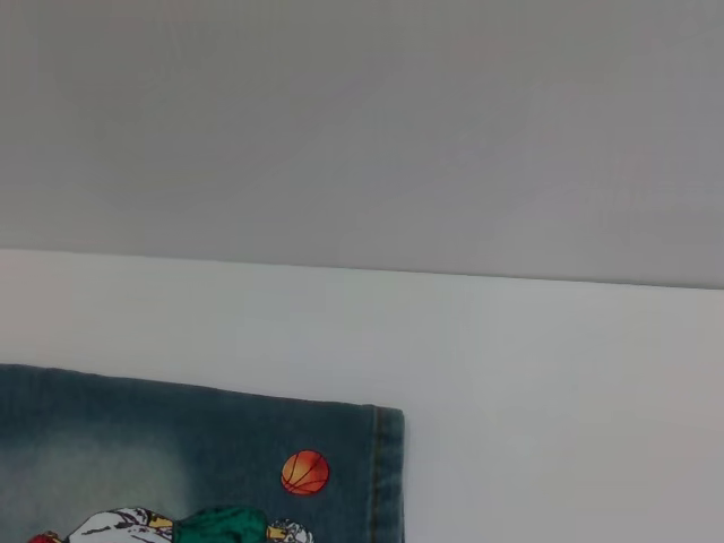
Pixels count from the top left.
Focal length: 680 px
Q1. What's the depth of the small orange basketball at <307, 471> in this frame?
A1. 38.2 centimeters

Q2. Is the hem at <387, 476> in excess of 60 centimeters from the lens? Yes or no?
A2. no

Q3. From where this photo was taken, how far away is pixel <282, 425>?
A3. 40.3 centimeters

